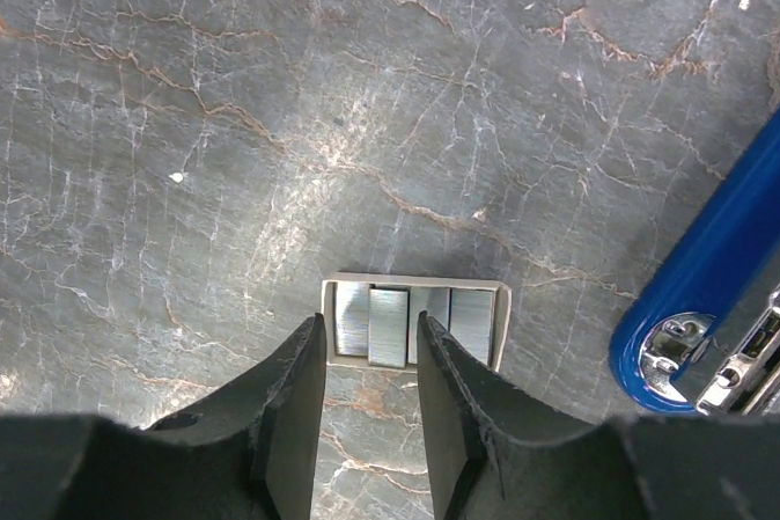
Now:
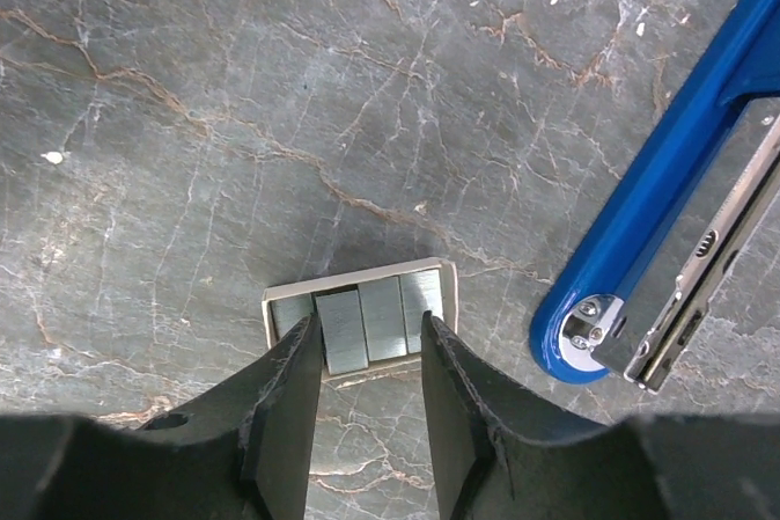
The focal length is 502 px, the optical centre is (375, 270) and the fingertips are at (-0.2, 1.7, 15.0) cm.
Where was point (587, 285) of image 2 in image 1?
[676, 301]
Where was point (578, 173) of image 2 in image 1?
[664, 174]
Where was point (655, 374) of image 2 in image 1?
[754, 408]
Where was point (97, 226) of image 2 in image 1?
[206, 231]
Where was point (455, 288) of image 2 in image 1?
[509, 305]
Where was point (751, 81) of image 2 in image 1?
out of view
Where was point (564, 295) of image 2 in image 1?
[648, 311]
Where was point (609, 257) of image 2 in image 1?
[704, 270]
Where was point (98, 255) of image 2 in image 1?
[206, 254]
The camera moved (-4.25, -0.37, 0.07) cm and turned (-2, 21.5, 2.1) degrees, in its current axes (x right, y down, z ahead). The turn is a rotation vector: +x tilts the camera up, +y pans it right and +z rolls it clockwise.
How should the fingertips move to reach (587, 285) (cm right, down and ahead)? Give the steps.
Same point in image 1: (676, 301)
Lens distortion: small
Without the rotation = (676, 301) rotated by (2, -21.5, -2.1) degrees = (459, 274)
Disparity in x = 459 - 587 = -128 px
Pixels from centre = 459 - 375 = 84 px
Depth = (focal length * move right - pixels from centre * move ahead) / disparity = (502 * (-4.25) - 84 * 0.07) / (-128) = (-2133.5 - 5.88) / (-128) = -2139.38 / (-128) = 16.7 cm
Right of the camera = (x - centre x) * depth / focal length = (587 - 375) * 16.7 / 502 = 7.1 cm
Down from the camera = (y - centre y) * depth / focal length = (285 - 270) * 16.7 / 502 = 0.5 cm
Offset = (right, down, depth) - fingertips = (7.1, 0.5, 16.7) - (-0.2, 1.7, 15.0) = (7.3, -1.2, 1.7) cm
Between the fingers? no
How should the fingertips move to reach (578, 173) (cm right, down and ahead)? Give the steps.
Same point in image 1: (664, 174)
Lens distortion: small
Without the rotation = (664, 174) rotated by (2, -21.5, -2.1) degrees = (447, 162)
Disparity in x = 447 - 578 = -131 px
Pixels from centre = 447 - 375 = 72 px
Depth = (focal length * move right - pixels from centre * move ahead) / disparity = (502 * (-4.25) - 72 * 0.07) / (-131) = (-2133.5 - 5.04) / (-131) = -2138.54 / (-131) = 16.3 cm
Right of the camera = (x - centre x) * depth / focal length = (578 - 375) * 16.3 / 502 = 6.6 cm
Down from the camera = (y - centre y) * depth / focal length = (173 - 270) * 16.3 / 502 = -3.1 cm
Offset = (right, down, depth) - fingertips = (6.6, -3.1, 16.3) - (-0.2, 1.7, 15.0) = (6.8, -4.8, 1.3) cm
Between the fingers? no
